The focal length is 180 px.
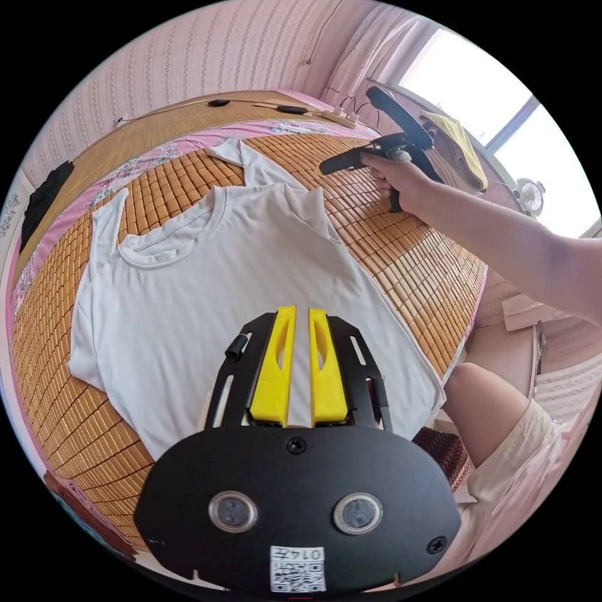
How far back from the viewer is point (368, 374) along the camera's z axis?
0.248ft

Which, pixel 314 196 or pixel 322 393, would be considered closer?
pixel 322 393

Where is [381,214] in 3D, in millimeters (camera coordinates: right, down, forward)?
(217, -257, 421)

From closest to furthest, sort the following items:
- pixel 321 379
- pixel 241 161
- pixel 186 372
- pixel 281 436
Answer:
pixel 281 436
pixel 321 379
pixel 186 372
pixel 241 161

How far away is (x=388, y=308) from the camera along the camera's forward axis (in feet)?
1.055

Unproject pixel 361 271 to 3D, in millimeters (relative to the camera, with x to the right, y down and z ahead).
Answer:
(113, -68, 326)

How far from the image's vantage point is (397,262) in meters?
0.378

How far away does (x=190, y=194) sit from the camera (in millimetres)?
287

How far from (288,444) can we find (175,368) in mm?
239

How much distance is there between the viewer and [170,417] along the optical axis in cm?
17.9

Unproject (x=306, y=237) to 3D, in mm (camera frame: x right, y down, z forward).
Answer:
(6, -130, 317)

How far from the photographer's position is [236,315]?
0.250 meters

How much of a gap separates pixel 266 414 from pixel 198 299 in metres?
0.236

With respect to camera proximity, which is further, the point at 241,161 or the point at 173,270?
the point at 241,161

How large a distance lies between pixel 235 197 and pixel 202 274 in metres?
0.173

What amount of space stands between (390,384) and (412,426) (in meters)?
0.125

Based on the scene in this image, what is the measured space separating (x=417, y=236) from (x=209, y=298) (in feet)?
1.851

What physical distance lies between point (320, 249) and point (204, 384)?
0.292m

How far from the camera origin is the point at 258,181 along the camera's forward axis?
336 mm

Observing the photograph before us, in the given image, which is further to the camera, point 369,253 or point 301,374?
point 369,253

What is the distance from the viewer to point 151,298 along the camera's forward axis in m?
0.215

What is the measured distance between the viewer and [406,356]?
305 millimetres

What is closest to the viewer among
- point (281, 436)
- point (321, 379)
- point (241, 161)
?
point (281, 436)
